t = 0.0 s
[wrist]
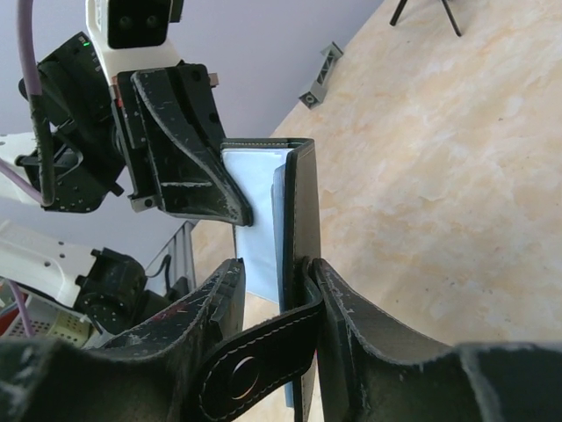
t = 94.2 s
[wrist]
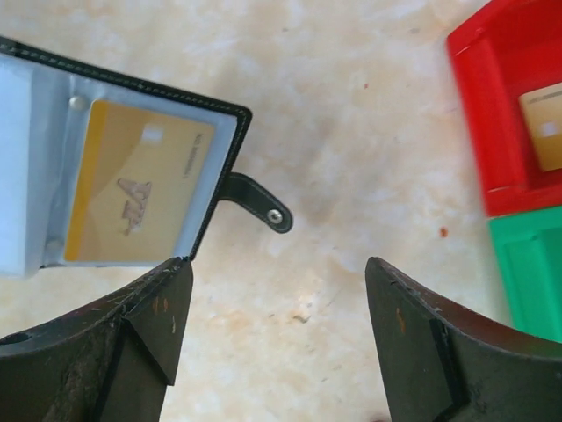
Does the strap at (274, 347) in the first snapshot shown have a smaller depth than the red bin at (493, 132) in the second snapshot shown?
yes
